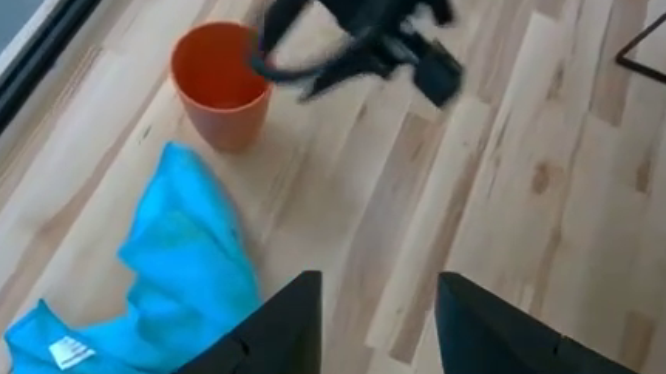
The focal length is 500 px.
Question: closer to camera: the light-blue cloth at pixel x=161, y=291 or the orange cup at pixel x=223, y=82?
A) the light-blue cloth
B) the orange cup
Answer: A

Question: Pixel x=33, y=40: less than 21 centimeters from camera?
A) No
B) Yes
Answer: A

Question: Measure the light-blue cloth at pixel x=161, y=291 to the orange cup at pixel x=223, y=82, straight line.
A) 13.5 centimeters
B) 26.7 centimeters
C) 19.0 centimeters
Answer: C

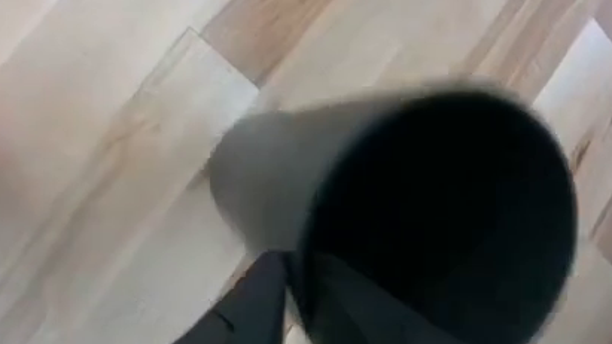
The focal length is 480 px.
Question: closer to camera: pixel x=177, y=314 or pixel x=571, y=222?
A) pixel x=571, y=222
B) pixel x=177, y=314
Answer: A

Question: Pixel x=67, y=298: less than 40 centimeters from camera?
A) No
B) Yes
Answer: B

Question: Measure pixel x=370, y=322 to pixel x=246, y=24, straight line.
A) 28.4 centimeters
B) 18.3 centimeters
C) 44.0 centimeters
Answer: B

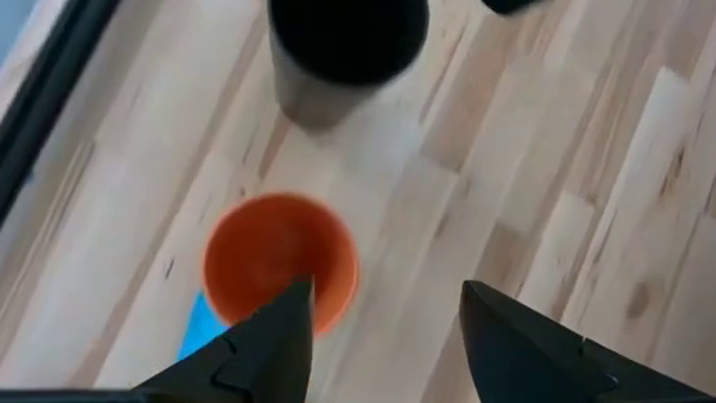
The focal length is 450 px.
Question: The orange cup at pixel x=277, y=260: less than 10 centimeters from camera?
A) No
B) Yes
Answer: A

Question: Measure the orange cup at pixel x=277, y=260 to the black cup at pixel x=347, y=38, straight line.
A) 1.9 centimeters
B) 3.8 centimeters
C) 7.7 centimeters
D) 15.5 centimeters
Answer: D

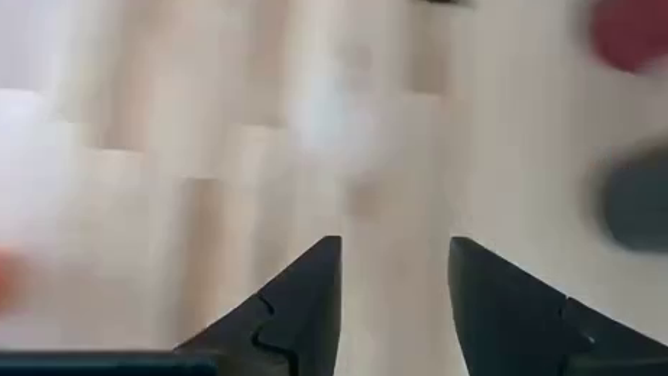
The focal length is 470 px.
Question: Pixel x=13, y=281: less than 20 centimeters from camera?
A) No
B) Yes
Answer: A

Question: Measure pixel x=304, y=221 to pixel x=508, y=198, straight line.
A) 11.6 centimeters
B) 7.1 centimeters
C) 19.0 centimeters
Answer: C

